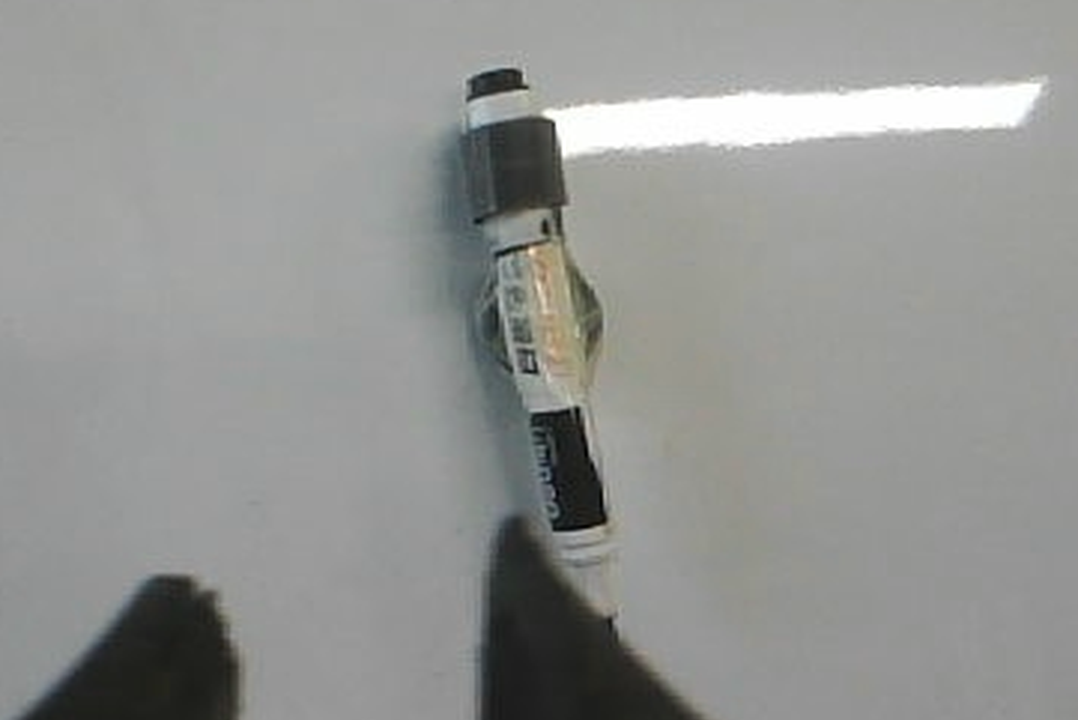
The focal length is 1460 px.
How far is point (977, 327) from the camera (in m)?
0.359
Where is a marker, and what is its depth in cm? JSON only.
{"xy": [536, 303], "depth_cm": 34.1}
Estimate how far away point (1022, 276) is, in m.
0.357
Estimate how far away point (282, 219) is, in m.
0.366
